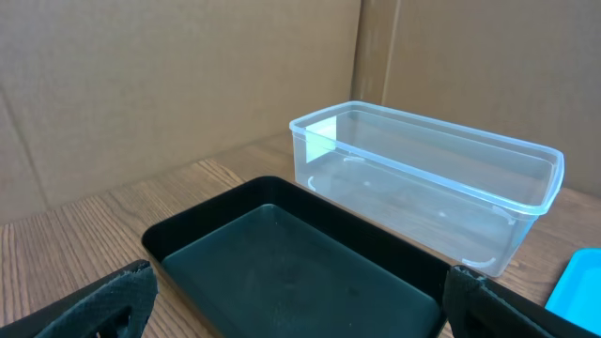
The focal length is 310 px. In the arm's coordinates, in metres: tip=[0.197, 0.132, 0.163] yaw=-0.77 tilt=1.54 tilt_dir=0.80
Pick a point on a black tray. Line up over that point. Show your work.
Black tray: at (299, 272)
Where the gripper would land: below the image
Offset right in the image ≈ 0.006 m
Offset up in the image ≈ 0.169 m
Image right, in the arm's axes = (cos(yaw), sin(yaw)) = (cos(-0.77), sin(-0.77)) = (0.718, -0.696)
Image up, in the arm's axes = (-sin(yaw), cos(yaw)) = (0.696, 0.718)
Move = offset right · image right + offset up · image up = 0.006 · (0.718, -0.696) + 0.169 · (0.696, 0.718) = (0.122, 0.117) m
Target = tip + move = (0.197, 0.132) + (0.122, 0.117) = (0.319, 0.249) m
Length of the move = √(0.122² + 0.117²) = 0.169 m
Lined up before the move (within 0.02 m)? 0.169 ≥ 0.02, so no
